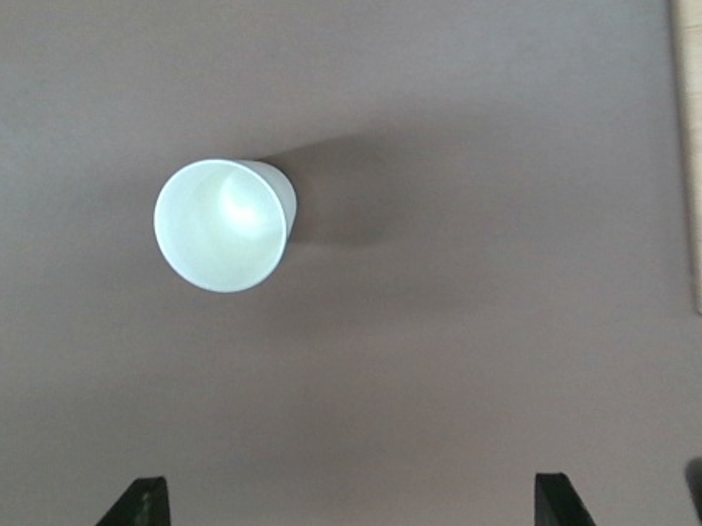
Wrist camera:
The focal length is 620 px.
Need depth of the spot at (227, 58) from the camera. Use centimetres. 41.0 cm
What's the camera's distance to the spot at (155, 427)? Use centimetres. 49.8 cm
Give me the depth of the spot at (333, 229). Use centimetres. 42.9 cm
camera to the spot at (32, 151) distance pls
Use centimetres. 45.2 cm
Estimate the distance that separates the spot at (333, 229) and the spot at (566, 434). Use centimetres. 22.4 cm
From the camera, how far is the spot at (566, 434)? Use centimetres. 44.0 cm
